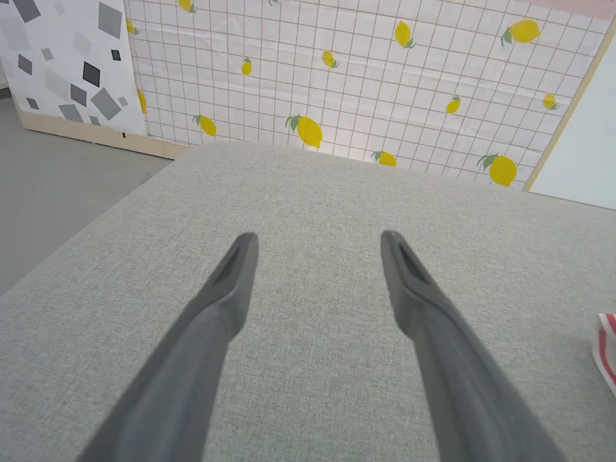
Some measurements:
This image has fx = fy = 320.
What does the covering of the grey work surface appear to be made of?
Woven fabric or a textile-like material

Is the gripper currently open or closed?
The gripper is open.

What distance separates point [51, 436] from the camera? No need to be exact. Use a full sentence.
Point [51, 436] has a depth from the camera of 16 cm.

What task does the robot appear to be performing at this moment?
No particular task is evident, as the gripper is merely positioned over a mostly empty surface.

How far is point [325, 172] away from the lemon-print panel at [346, 64]? No need to be exact. Use a full sentence.
Between point [325, 172] and the lemon-print panel at [346, 64], the distance is 56 cm.

